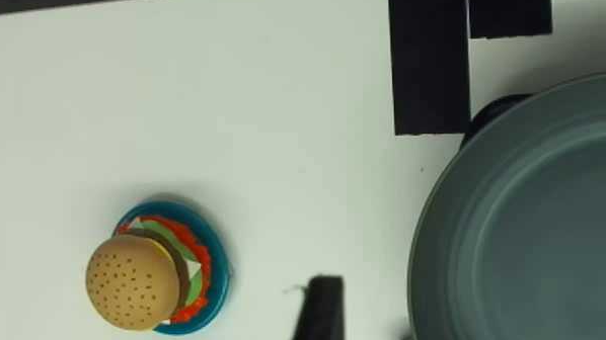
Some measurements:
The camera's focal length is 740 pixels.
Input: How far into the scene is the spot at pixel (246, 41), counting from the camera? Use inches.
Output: Approximately 20.4 inches.
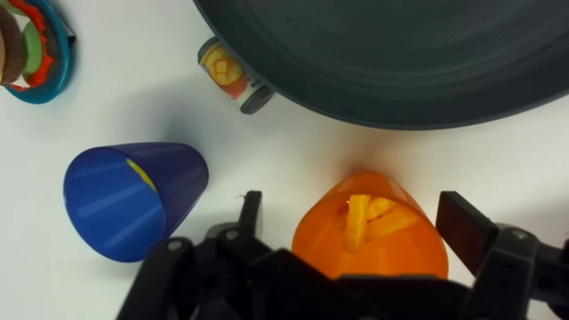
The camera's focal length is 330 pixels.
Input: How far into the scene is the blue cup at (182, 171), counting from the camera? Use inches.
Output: Approximately 9.0 inches.
